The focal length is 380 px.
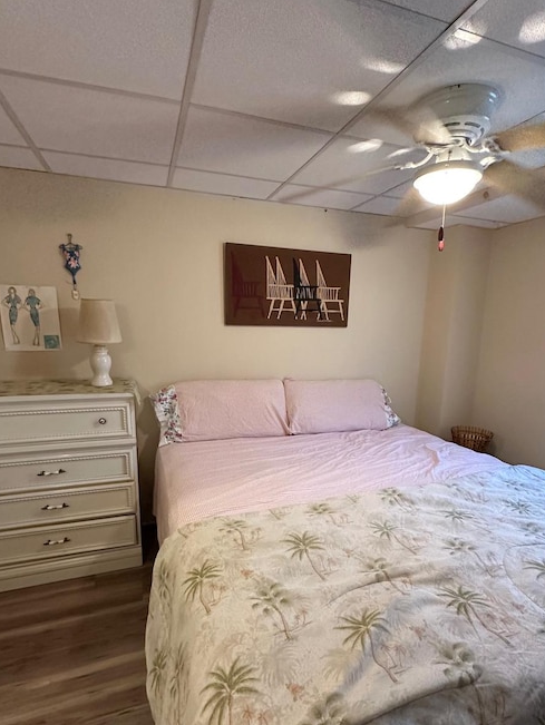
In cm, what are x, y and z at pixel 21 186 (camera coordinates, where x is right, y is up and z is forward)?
(-142, 98, 230)

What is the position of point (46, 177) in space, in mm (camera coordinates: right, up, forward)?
(-1305, 1046, 2338)

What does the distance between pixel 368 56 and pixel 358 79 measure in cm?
11

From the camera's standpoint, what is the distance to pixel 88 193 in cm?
242

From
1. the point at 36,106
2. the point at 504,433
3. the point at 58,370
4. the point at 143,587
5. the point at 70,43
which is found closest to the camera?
the point at 70,43

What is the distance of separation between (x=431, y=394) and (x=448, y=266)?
105cm

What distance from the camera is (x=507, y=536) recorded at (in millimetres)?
1340

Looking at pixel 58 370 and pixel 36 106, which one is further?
pixel 58 370

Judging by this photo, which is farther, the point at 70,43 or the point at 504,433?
the point at 504,433

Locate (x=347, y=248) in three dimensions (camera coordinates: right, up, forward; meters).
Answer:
(0.57, 0.85, 3.03)

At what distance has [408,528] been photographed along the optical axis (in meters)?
1.40

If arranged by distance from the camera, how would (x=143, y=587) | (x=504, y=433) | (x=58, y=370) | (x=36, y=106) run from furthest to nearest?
(x=504, y=433) → (x=58, y=370) → (x=143, y=587) → (x=36, y=106)

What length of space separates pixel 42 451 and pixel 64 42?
5.73ft

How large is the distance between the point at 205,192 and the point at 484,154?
1.60 m

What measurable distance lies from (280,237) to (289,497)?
1.89 metres

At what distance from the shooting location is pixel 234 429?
2.48m

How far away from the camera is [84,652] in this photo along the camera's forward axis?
1597 mm

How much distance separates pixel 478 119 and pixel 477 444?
234cm

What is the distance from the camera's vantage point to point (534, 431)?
9.05 ft

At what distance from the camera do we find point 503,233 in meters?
3.07

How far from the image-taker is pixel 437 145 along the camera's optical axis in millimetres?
1698

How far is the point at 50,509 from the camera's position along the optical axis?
6.75ft

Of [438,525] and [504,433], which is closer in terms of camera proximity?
[438,525]
